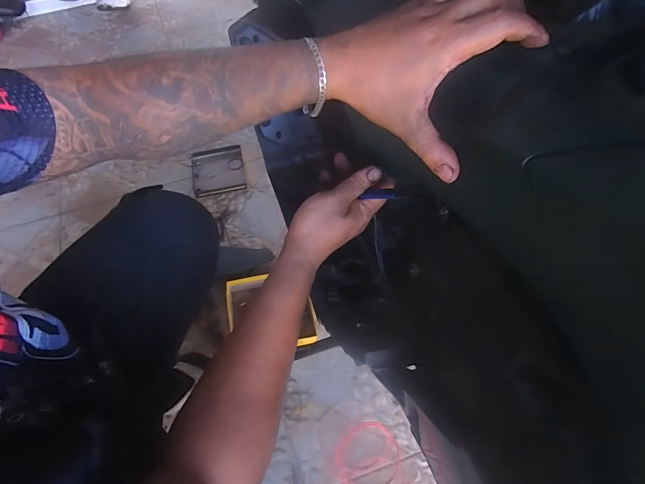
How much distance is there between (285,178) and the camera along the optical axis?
69.1 centimetres

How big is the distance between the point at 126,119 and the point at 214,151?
81.1 centimetres

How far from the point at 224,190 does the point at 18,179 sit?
2.453ft

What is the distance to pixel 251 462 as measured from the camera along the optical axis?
0.306 meters

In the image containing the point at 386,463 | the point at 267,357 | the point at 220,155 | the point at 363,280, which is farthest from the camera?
the point at 220,155

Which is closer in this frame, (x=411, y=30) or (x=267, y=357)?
(x=411, y=30)

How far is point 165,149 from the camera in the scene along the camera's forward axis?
35.2 centimetres

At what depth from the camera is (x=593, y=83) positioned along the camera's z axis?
0.263 m

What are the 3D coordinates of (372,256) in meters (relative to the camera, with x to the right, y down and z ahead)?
(0.068, 0.020, 0.558)

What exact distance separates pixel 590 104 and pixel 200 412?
0.352 m

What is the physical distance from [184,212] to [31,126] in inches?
8.02

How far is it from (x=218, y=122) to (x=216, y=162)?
31.48 inches

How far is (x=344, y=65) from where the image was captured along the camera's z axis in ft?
0.982

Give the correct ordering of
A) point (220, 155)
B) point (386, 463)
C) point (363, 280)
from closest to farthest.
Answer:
point (363, 280) → point (386, 463) → point (220, 155)

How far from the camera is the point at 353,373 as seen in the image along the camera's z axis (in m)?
0.792

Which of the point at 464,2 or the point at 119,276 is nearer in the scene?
the point at 464,2

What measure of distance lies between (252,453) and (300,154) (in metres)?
0.490

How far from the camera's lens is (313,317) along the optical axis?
82.7 cm

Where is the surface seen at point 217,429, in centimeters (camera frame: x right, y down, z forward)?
(-8.5, 15.1, 31.0)

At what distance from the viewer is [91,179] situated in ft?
3.507

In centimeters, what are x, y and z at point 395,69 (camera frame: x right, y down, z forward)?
(5.3, -12.8, 29.7)

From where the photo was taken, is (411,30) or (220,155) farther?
(220,155)

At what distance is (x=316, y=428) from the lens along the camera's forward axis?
734mm
